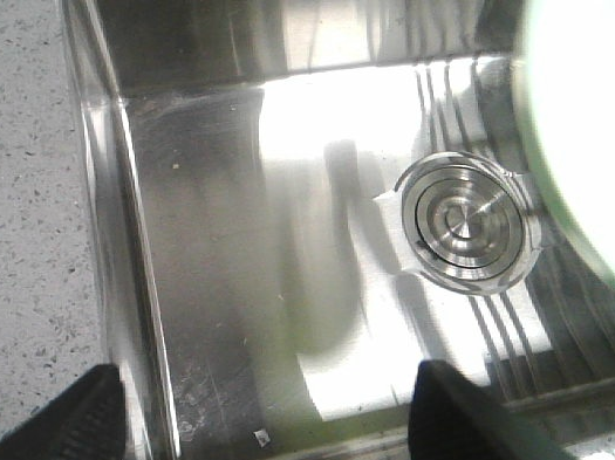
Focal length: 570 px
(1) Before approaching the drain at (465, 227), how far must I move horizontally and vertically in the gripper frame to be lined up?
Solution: 18.1 cm to the right, 9.4 cm down.
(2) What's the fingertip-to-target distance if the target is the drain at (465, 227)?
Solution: 43.2 cm.
